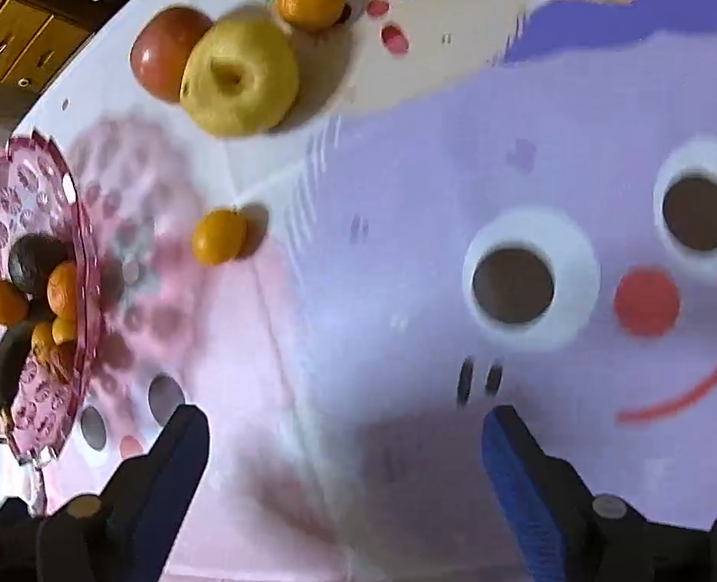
From the camera's point of view, which is nearer: pixel (81, 513) or pixel (62, 481)?
Answer: pixel (81, 513)
From the camera's point of view, which is nearer: pixel (261, 334) or pixel (206, 78)?
Answer: pixel (206, 78)
How much deeper does pixel (46, 441) sit in the image than pixel (542, 280), in centimetres? Number only.
Answer: 9.0
distance from camera to pixel (12, 256), in centimetres? Number only.
Answer: 32.6
How far off is pixel (261, 334) from pixel (62, 481), in centimetres? Number only.
Answer: 32.1
Find the distance between pixel (542, 280) and pixel (206, 78). Give it in centimetres. Number only.
Answer: 20.4
